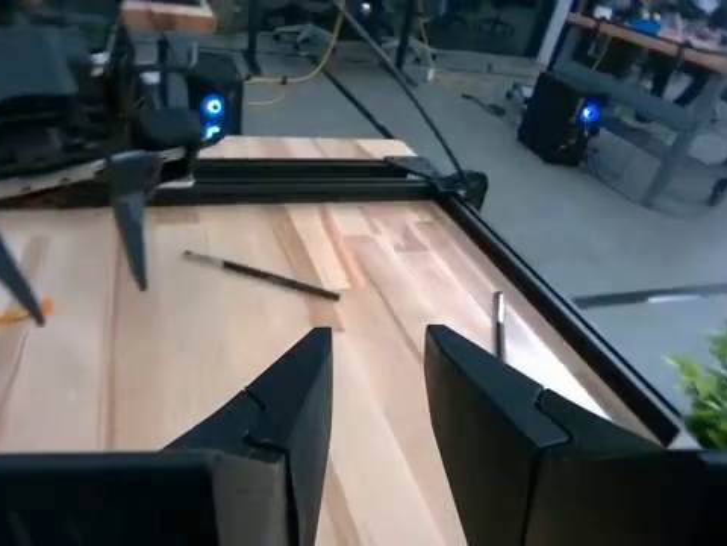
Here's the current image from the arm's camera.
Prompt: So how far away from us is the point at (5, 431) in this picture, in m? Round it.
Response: around 0.3m

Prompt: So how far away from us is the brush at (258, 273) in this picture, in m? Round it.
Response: around 0.4m

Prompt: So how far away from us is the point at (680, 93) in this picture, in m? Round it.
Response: around 3.0m

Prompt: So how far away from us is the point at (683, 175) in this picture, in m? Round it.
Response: around 3.2m

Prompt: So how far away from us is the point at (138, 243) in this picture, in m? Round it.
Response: around 0.3m

